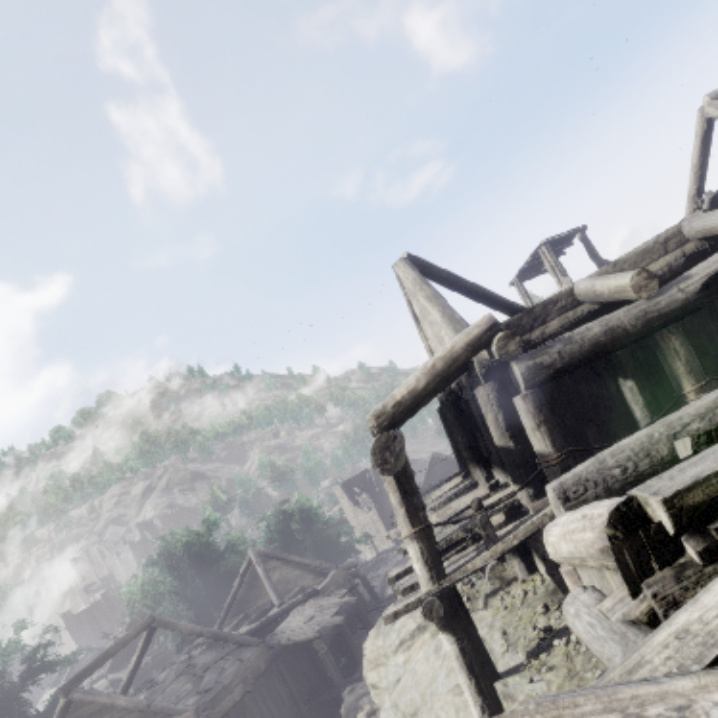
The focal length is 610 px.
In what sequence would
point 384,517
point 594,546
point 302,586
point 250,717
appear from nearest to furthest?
point 594,546, point 250,717, point 302,586, point 384,517

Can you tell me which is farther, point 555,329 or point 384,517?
point 384,517

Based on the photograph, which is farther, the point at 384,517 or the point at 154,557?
the point at 384,517

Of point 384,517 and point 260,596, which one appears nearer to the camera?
point 260,596

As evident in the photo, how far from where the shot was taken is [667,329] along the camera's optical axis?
346 inches

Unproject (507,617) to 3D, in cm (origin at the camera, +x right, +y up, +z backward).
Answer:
(329, -572, -1317)

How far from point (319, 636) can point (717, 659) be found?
82.9 feet

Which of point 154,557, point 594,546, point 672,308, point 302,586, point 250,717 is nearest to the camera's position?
point 594,546

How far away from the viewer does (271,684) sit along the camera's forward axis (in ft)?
80.8

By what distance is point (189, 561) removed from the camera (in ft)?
148

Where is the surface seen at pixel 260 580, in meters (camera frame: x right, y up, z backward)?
(-5.72, -13.09, -35.85)

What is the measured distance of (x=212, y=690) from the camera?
22.5 m

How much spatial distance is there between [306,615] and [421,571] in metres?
20.5

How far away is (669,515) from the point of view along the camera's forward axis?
3032 mm

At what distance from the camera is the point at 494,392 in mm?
11034

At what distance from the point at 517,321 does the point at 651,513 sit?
27.2ft

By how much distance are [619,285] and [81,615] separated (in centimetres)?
8857

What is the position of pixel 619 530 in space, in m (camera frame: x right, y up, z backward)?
(1.43, -0.95, -3.26)

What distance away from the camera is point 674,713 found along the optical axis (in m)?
1.96

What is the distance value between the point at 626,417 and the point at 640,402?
37cm

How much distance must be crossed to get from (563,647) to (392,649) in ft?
27.5

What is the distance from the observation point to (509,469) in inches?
430

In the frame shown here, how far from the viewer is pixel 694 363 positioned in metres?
8.66
